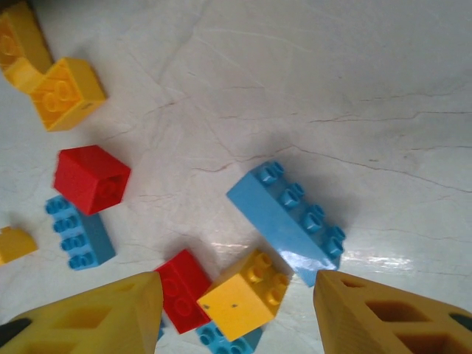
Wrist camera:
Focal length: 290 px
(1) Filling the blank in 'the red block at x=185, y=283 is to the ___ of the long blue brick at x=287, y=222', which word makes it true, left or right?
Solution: Left.
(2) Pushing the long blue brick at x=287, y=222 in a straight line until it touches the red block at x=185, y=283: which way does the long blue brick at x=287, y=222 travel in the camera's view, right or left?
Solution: Left.
